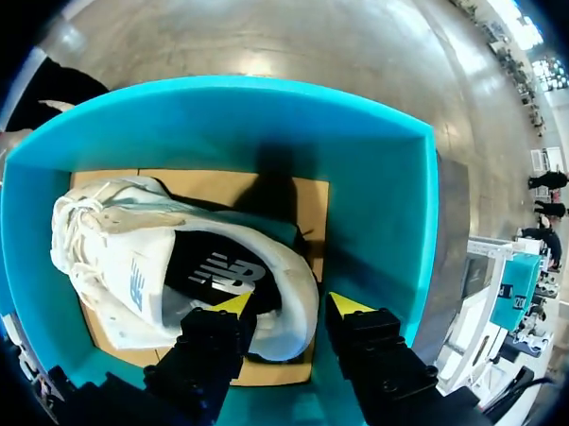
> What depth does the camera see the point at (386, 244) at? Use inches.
4.1 inches.
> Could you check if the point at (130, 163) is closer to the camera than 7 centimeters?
No.
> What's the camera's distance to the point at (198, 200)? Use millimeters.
184 millimeters.
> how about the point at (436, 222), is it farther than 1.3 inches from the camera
Yes.
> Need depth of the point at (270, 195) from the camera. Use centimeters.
19.5 centimeters.
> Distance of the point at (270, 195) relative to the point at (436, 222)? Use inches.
5.9 inches.
